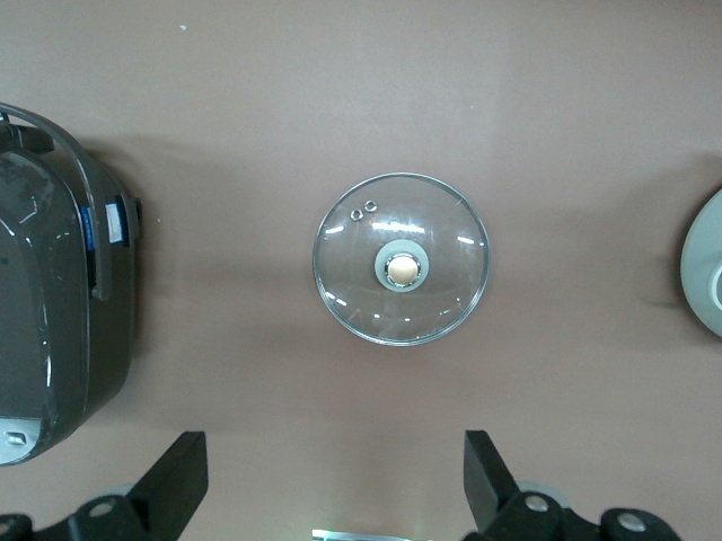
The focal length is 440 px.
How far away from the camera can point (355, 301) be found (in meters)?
0.608

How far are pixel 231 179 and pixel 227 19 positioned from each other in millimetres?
195

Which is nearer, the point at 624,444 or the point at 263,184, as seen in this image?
the point at 263,184

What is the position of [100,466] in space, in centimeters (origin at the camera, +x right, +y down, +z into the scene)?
(-40.6, 29.4, 66.7)

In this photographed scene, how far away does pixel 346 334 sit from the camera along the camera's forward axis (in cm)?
61.9

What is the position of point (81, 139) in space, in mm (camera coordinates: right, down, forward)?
(-370, -179, 567)

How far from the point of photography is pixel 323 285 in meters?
0.600

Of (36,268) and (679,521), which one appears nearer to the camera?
(36,268)

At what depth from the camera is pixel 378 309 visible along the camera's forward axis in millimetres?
610

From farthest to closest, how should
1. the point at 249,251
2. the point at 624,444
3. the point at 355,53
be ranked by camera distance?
1. the point at 624,444
2. the point at 249,251
3. the point at 355,53

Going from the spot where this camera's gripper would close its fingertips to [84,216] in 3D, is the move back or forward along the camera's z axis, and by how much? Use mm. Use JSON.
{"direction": "forward", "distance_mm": 284}

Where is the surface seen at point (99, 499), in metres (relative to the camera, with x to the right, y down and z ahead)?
(-0.065, 0.055, 0.107)

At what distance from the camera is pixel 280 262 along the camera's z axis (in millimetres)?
599

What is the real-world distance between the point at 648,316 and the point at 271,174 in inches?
21.86

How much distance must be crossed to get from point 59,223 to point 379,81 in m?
0.393

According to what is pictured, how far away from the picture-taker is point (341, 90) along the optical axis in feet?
1.812

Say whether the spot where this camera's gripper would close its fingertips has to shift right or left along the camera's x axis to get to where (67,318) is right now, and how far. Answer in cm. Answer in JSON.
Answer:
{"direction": "left", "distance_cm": 29.3}

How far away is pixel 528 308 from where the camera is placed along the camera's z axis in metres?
0.608

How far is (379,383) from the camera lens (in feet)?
2.078

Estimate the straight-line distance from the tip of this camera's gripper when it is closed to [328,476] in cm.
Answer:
55.9

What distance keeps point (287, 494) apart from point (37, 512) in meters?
0.396

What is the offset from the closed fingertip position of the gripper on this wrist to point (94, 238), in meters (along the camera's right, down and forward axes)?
(-0.271, -0.101, 0.288)

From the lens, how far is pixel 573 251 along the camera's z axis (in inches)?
23.26

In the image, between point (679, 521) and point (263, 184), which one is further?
point (679, 521)

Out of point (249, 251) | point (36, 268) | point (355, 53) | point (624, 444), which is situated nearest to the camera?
point (36, 268)

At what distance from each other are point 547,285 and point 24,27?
0.750 m

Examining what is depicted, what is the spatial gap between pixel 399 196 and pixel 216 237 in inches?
10.00
